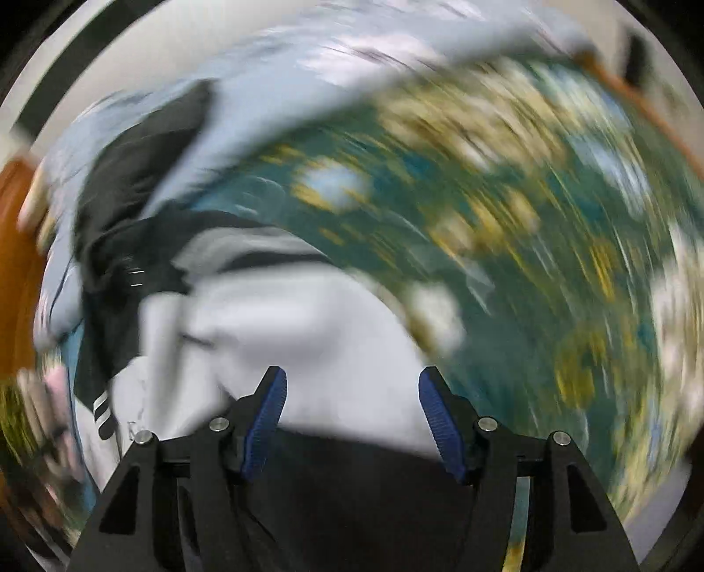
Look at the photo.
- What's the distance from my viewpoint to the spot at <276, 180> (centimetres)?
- about 27.9 centimetres
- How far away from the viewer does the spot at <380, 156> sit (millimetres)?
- about 248 millimetres
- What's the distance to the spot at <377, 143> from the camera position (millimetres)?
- about 256 millimetres
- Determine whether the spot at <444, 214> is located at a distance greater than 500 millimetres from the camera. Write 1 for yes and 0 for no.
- 0
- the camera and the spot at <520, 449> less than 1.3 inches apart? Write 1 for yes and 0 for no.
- 0
